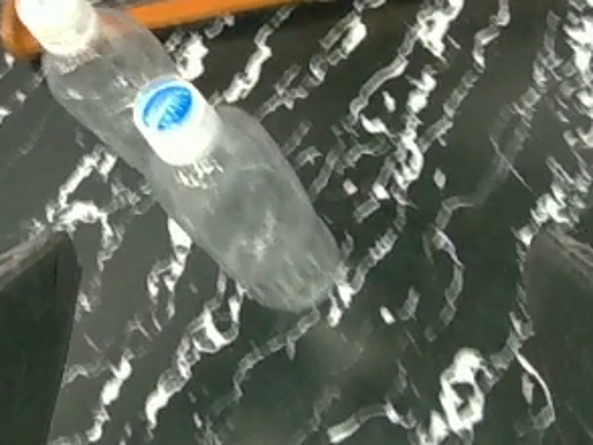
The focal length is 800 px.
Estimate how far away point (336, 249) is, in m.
0.50
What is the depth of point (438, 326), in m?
0.47
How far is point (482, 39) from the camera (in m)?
0.56
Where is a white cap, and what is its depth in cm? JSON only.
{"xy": [177, 118], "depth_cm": 32.8}
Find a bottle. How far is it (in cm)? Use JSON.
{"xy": [225, 183], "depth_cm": 36.1}
